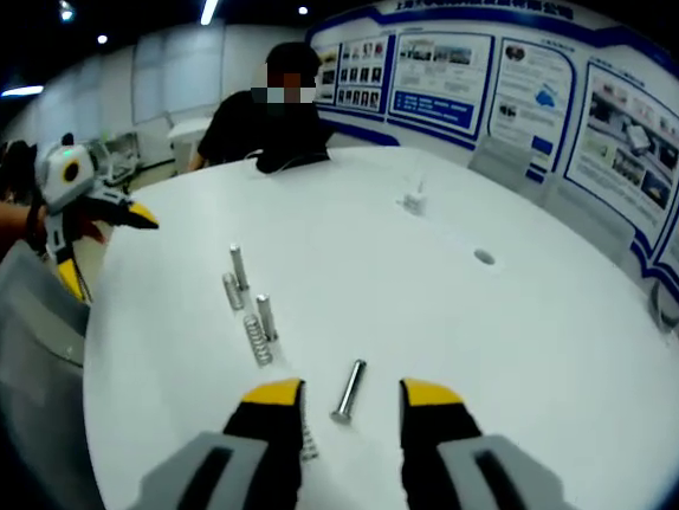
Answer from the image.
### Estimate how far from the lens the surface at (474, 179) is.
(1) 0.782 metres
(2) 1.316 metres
(1)

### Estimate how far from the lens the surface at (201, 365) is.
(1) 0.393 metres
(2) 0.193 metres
(2)

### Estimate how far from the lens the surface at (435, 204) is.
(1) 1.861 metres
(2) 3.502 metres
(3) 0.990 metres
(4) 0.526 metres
(4)

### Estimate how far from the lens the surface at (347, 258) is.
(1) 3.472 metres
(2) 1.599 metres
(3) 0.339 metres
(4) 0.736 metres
(3)

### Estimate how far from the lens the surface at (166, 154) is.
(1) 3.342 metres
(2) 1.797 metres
(1)

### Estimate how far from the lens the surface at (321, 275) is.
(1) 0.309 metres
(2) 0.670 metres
(1)

